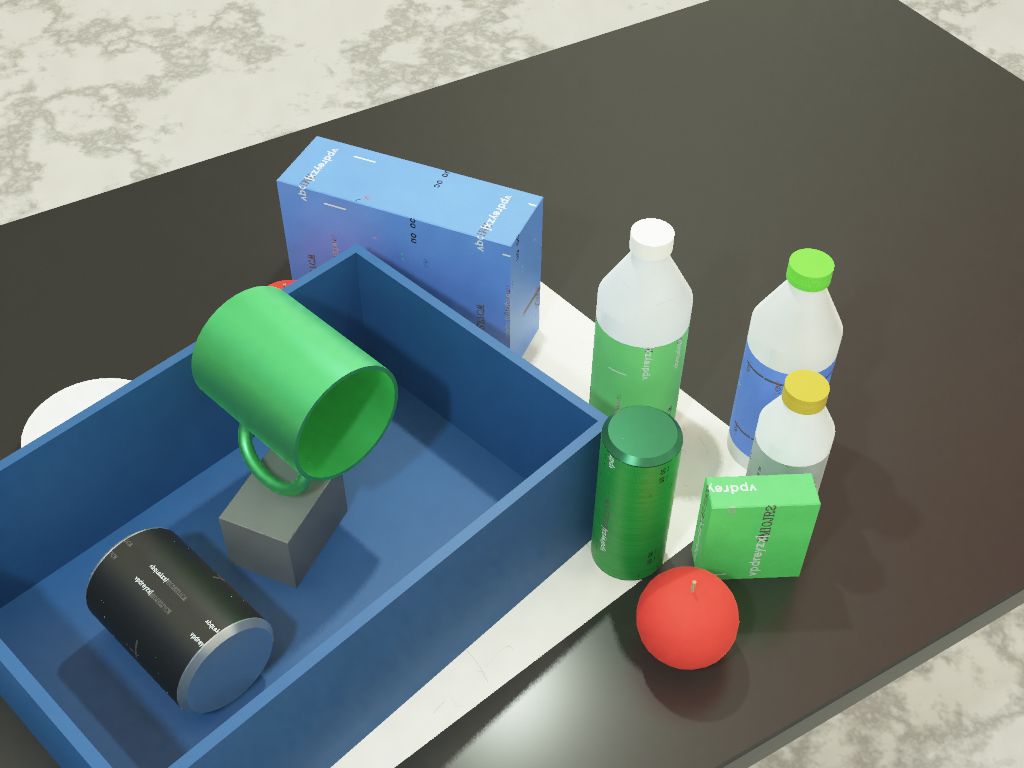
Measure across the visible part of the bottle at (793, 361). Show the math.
Physical size ≈ 6.2 cm
Opposite edges: (744, 351), (832, 370)
Size in pixels = √((832 - 744)² + (370 - 351)²) = 90 px
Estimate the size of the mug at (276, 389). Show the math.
Physical size ≈ 13.8 cm
Opposite edges: (200, 332), (364, 456)
Size in pixels = √((364 - 200)² + (456 - 332)²) = 206 px
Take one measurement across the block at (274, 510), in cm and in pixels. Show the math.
Physical size ≈ 7.4 cm
Opposite edges: (240, 488), (325, 544)
Size in pixels = √((325 - 240)² + (544 - 488)²) = 102 px
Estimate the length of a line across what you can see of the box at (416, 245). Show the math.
Physical size ≈ 21.4 cm
Opposite edges: (281, 209), (540, 279)
Size in pixels = √((540 - 281)² + (279 - 209)²) = 268 px
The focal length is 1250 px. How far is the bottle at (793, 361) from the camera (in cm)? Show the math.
Distance = focal length · physical size / size in pixels = 1250 · 6.2 / 90 = 86.1 cm
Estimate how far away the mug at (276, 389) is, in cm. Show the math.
Distance = focal length · physical size / size in pixels = 1250 · 13.8 / 206 = 83.7 cm
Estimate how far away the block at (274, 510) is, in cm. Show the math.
Distance = focal length · physical size / size in pixels = 1250 · 7.4 / 102 = 90.7 cm
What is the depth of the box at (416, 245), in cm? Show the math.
Distance = focal length · physical size / size in pixels = 1250 · 21.4 / 268 = 99.8 cm
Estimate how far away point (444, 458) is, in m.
0.961
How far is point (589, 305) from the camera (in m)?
1.086
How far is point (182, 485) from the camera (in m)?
0.941
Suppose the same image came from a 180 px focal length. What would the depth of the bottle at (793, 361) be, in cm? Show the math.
Distance = focal length · physical size / size in pixels = 180 · 6.2 / 90 = 12.4 cm
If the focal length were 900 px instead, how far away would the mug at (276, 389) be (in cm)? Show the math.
Distance = focal length · physical size / size in pixels = 900 · 13.8 / 206 = 60.3 cm
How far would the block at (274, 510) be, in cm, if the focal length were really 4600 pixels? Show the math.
Distance = focal length · physical size / size in pixels = 4600 · 7.4 / 102 = 333.7 cm
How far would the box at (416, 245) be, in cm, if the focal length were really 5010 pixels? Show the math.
Distance = focal length · physical size / size in pixels = 5010 · 21.4 / 268 = 400.1 cm
